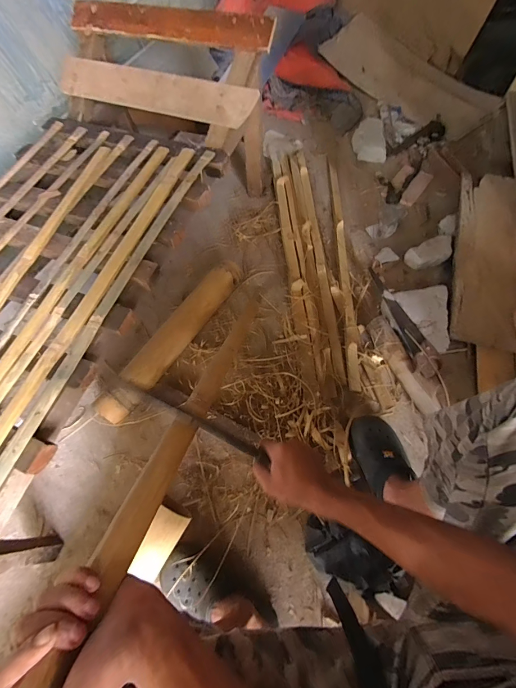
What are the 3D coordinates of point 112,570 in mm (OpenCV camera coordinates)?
(-136, 210, 296)

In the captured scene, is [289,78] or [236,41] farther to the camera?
[289,78]

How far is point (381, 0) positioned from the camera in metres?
1.542

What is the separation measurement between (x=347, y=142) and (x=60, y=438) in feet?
5.104

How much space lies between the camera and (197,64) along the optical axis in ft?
4.939

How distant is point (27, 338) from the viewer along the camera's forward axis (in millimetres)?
672

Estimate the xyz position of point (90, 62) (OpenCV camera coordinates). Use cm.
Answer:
(-49.9, -83.9, 94.9)

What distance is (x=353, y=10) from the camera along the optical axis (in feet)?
5.317

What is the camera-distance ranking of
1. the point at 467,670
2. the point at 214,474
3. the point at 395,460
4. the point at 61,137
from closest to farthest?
the point at 467,670 → the point at 395,460 → the point at 214,474 → the point at 61,137

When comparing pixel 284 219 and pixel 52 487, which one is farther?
pixel 284 219

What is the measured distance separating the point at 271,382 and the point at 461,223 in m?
0.808

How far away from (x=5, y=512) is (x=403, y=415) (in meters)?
0.907

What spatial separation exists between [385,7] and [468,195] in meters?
1.225

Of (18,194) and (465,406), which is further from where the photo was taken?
(18,194)

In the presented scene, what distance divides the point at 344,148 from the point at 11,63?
123.0cm

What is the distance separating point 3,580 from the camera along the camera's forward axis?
75.6cm

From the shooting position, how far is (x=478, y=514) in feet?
1.419

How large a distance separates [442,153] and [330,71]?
764 mm

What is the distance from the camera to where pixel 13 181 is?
910 millimetres

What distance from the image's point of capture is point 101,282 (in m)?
0.715

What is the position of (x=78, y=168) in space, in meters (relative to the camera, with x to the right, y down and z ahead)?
(-0.518, -0.506, 0.917)

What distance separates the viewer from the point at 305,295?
1027 mm

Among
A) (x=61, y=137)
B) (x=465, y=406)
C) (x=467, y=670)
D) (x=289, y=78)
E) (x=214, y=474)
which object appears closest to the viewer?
(x=467, y=670)
